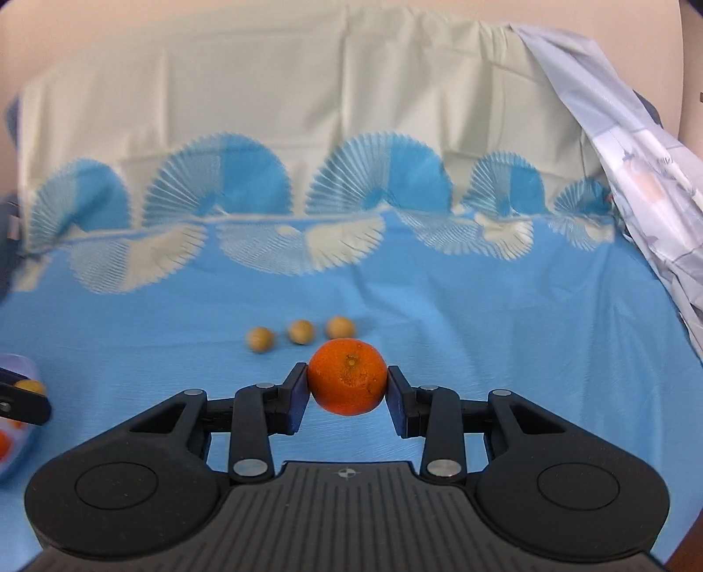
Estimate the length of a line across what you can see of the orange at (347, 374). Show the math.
Real size ≈ 3.2 cm
Endpoints: (347, 338), (347, 416)
Size in the image = 416 − 338 = 78 px
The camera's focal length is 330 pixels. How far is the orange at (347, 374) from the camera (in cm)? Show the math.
Distance = focal length × real size / size in the image = 330 × 3.2 / 78 = 13.5 cm
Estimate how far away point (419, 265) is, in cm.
43.7
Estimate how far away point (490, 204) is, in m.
0.584
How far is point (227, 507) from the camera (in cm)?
4.5
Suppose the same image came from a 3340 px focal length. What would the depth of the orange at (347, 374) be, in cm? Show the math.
Distance = focal length × real size / size in the image = 3340 × 3.2 / 78 = 137.0 cm
